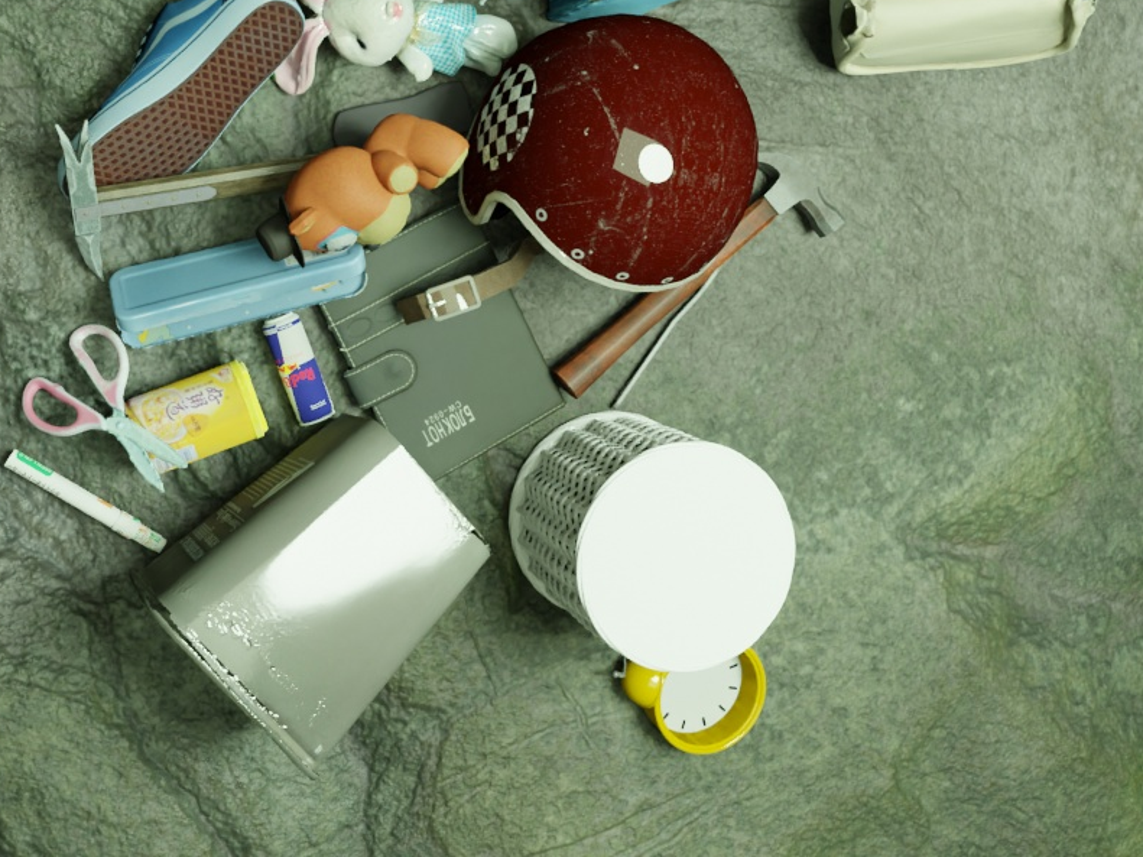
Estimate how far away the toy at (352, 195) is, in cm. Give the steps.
Edges: (266, 248), (466, 138)
True size ≈ 18.0 cm
Apparent size = sqrt((466 - 266)^2 + (248 - 138)^2) = 228 px
Focal length ≈ 1330 px
Distance = focal length * true size / apparent size = 1330 * 18.0 / 228 = 105.0 cm
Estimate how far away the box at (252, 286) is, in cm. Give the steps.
Edges: (112, 312), (366, 255)
True size ≈ 21.5 cm
Apparent size = sqrt((366 - 112)^2 + (312 - 255)^2) = 260 px
Distance = focal length * true size / apparent size = 1330 * 21.5 / 260 = 110.0 cm
